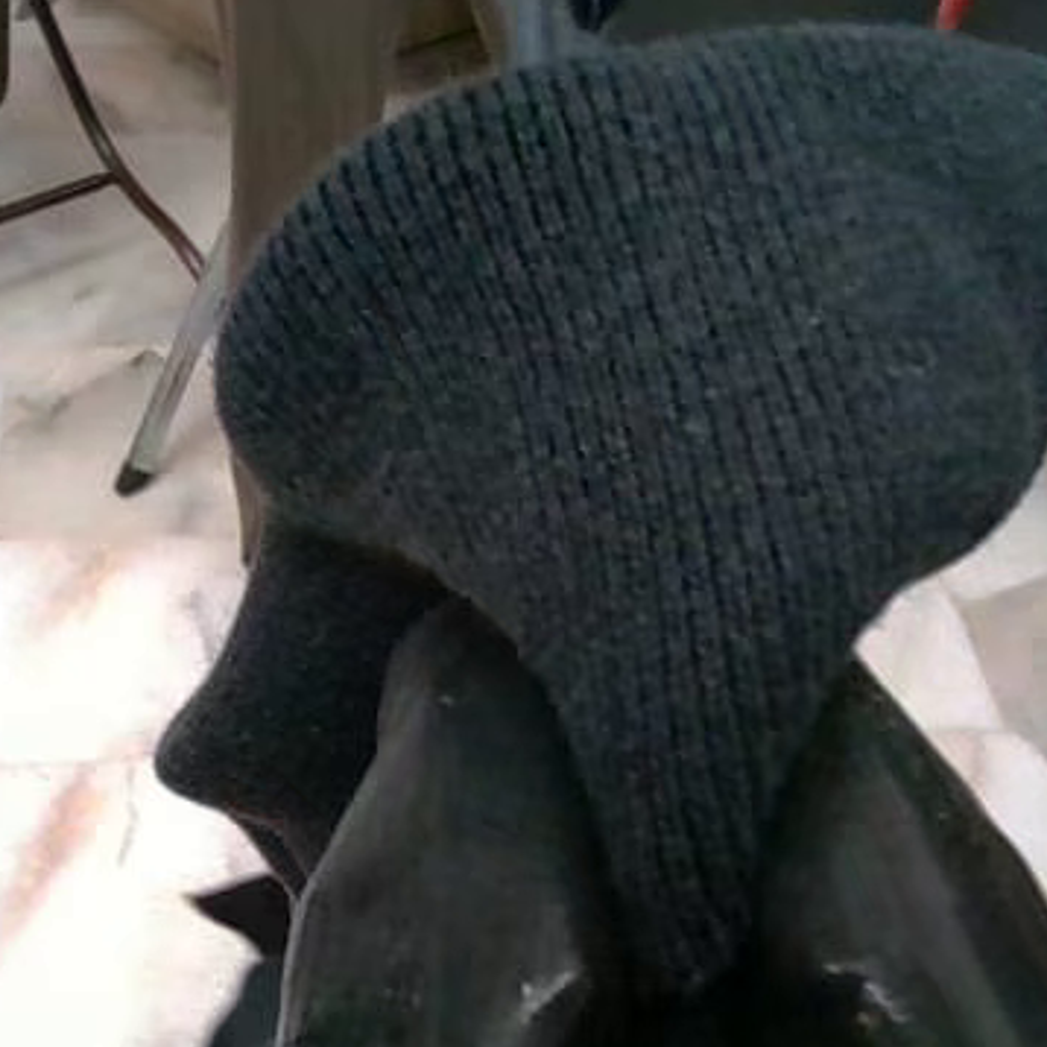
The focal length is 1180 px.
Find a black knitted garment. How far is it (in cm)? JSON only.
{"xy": [668, 349], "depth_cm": 6.1}
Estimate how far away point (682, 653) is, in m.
0.06
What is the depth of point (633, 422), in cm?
6.1
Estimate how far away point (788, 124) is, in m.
0.06
